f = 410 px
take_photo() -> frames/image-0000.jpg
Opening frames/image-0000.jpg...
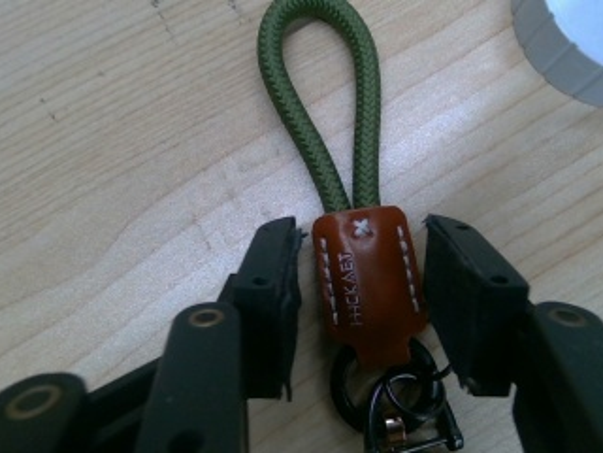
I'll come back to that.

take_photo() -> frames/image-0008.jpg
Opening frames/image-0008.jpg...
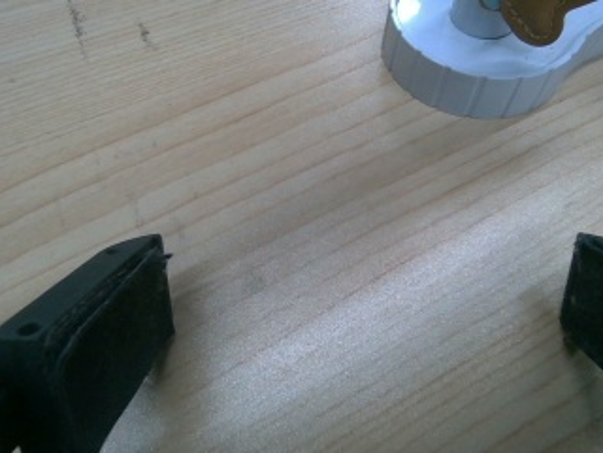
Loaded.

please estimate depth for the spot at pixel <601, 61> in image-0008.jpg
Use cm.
about 12.9 cm
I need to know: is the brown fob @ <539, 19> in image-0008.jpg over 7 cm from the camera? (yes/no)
yes
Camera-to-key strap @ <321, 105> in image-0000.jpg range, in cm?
about 11.7 cm
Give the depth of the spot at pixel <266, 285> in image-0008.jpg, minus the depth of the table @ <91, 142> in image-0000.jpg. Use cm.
-2.0 cm
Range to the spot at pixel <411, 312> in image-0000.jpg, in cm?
about 8.9 cm
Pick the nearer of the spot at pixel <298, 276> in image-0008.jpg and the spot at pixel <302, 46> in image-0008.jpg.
the spot at pixel <298, 276> in image-0008.jpg
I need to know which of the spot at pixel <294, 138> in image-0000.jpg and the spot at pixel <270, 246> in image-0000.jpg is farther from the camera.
the spot at pixel <294, 138> in image-0000.jpg
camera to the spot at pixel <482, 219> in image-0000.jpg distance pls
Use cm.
about 11.1 cm
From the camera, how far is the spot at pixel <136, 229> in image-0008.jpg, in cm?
about 11.0 cm
